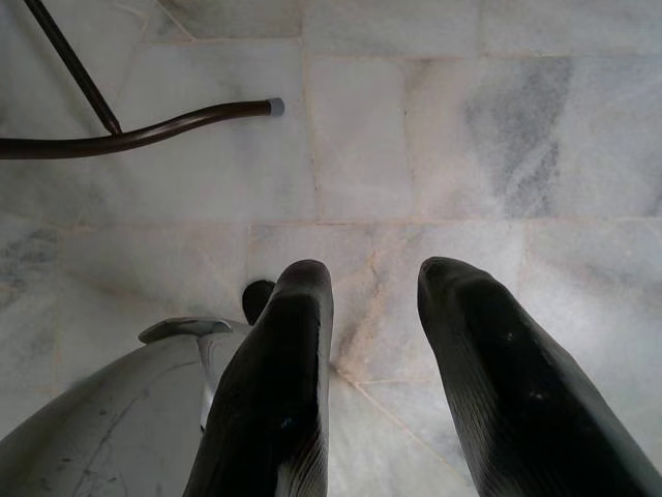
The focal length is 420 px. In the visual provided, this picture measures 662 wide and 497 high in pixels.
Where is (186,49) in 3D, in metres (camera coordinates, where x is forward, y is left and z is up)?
(0.694, 0.239, 0.323)

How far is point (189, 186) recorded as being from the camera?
678mm

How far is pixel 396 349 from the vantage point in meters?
0.650

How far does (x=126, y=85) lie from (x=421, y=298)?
2.455ft

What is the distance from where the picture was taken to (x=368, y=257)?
660 mm

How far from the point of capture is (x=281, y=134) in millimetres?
678

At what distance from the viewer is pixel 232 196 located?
675 millimetres

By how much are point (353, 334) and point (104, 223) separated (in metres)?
0.445

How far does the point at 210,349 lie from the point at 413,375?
450 millimetres

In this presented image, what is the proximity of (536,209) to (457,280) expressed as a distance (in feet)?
2.147

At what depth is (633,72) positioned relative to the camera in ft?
2.174

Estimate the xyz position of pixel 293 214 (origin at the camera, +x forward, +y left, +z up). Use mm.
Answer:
(669, 59, 44)

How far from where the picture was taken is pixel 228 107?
0.600m

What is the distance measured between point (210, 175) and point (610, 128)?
648mm

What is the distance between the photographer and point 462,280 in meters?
0.079

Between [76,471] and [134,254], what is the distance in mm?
607

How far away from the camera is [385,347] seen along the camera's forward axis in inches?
25.61

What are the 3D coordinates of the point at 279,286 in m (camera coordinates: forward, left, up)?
(0.084, 0.010, -0.009)
